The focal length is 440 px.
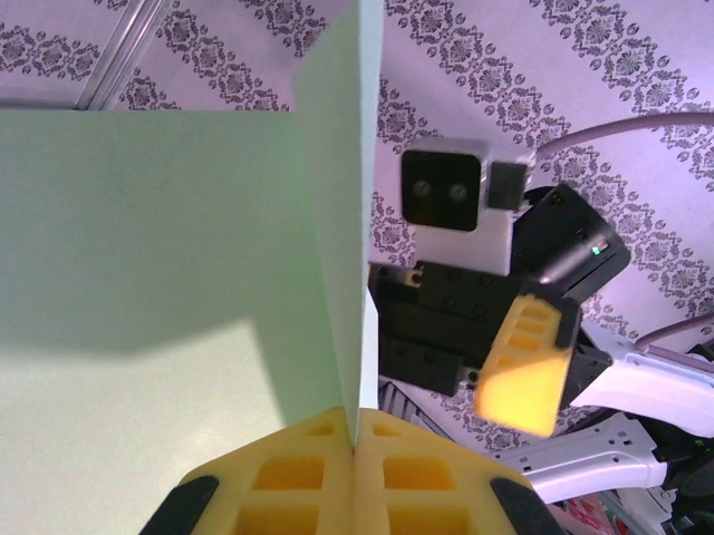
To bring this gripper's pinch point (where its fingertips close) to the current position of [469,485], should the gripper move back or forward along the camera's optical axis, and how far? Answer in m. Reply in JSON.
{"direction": "back", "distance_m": 0.031}

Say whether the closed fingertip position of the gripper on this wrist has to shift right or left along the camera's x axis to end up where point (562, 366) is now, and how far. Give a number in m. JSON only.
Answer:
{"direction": "right", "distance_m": 0.075}

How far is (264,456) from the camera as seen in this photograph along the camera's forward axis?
0.072 m

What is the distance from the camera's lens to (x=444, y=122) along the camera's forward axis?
0.659 metres

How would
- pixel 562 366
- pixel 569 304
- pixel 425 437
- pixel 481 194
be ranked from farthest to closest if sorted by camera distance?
pixel 481 194, pixel 569 304, pixel 562 366, pixel 425 437

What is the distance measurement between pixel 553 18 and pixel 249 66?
17.79 inches

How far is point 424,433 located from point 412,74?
659 millimetres

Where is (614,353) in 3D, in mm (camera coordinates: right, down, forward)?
(210, 66, 346)

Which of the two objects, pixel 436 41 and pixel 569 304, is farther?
pixel 436 41

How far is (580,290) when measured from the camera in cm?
28.7

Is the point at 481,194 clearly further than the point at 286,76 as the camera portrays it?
No

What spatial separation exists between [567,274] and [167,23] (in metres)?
0.738

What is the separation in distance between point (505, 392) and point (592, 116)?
1.971ft

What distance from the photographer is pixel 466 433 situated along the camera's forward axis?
31.68 inches

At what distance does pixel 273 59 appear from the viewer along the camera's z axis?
0.688 meters

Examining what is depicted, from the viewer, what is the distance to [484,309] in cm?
21.8

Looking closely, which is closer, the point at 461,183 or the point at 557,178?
the point at 461,183

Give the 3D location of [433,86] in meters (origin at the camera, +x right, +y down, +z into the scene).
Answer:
(0.124, -0.274, 0.647)

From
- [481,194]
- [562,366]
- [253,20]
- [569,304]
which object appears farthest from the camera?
[253,20]

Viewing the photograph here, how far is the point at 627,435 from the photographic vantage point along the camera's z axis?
0.423 metres

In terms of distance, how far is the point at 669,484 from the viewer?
1.364 feet

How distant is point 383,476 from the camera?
66 millimetres

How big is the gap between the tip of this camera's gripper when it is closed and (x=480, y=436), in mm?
792

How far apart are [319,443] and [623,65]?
2.311 ft

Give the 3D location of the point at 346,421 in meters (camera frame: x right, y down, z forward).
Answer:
(-0.001, 0.029, 0.084)

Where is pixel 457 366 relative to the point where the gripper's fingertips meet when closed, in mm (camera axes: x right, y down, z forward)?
(55, 14, 131)
